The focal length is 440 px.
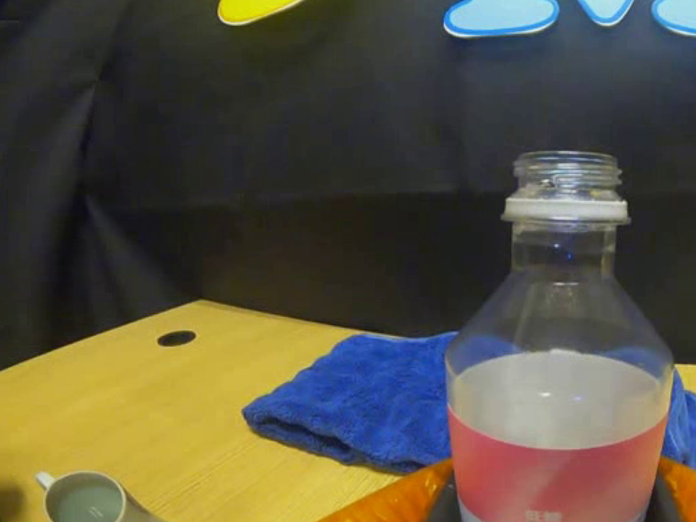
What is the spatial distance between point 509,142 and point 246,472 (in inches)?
15.35

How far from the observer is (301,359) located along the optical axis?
1.597 feet

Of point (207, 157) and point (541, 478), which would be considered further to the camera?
point (207, 157)

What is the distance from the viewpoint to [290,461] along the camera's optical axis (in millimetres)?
284

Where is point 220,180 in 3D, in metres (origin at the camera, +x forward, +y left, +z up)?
(0.634, 0.206, 0.133)

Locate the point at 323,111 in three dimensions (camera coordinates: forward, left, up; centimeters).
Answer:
(49.3, 4.4, 19.6)

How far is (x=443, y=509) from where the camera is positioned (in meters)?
0.096

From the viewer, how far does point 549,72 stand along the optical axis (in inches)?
13.36

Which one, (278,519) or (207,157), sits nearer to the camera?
(278,519)

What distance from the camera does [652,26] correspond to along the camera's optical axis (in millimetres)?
272

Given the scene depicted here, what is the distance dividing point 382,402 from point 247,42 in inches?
22.40

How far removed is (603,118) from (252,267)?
51.1 cm

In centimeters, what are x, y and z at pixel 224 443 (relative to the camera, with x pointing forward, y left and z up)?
(31.8, 11.7, -15.7)

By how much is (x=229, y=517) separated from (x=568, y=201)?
27.4 cm

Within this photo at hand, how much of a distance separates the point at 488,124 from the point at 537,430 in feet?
1.235

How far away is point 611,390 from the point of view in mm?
69

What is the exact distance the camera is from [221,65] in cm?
59.2

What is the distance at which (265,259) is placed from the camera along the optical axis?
61.8cm

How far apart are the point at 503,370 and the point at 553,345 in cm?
1.2

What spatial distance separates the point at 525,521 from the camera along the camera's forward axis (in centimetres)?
7.7

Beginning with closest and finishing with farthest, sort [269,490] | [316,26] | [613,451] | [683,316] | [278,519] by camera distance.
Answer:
[613,451], [278,519], [269,490], [683,316], [316,26]

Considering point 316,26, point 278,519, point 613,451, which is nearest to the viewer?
point 613,451

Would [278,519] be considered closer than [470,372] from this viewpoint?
No
